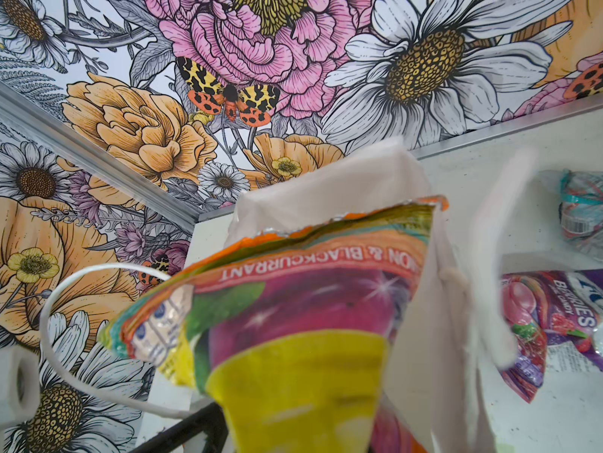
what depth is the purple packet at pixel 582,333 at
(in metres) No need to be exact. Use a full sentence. From the viewpoint of this photo, the purple packet at pixel 582,333 is 0.22 metres away.
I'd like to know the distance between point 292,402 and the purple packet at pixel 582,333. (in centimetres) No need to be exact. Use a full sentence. The vector from point 292,402 to the purple packet at pixel 582,333 has a length of 30 centimetres.
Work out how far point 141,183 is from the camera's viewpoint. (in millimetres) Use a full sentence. The camera is separated from point 141,183 by 624 millimetres.
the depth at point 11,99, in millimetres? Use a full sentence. The depth of point 11,99 is 449 millimetres.
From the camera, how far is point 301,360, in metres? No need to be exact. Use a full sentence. Looking through the camera, point 301,360 is about 0.06 metres away.
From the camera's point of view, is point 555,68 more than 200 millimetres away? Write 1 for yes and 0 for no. 1
